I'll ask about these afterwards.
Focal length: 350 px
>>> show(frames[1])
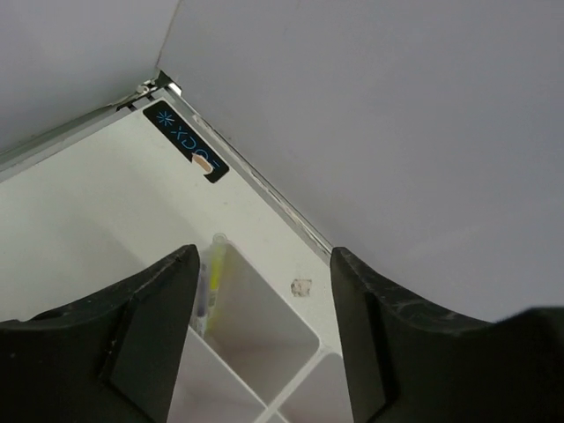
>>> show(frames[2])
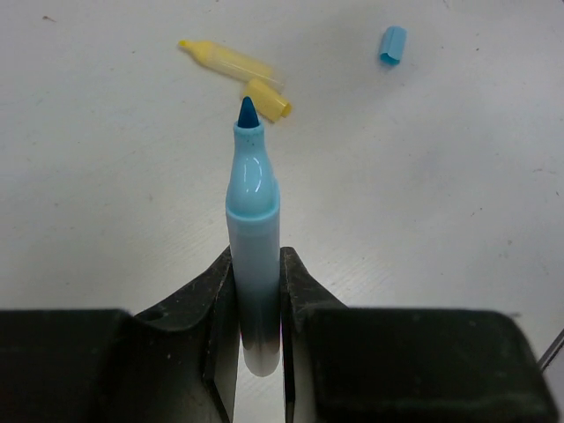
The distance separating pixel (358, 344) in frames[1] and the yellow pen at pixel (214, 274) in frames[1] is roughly 5.3 inches.
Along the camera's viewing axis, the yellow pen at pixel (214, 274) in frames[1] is 8.7 inches out.
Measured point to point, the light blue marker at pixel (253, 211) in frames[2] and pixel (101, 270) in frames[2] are 8.9 inches apart.
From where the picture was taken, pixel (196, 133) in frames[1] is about 15.9 inches away.
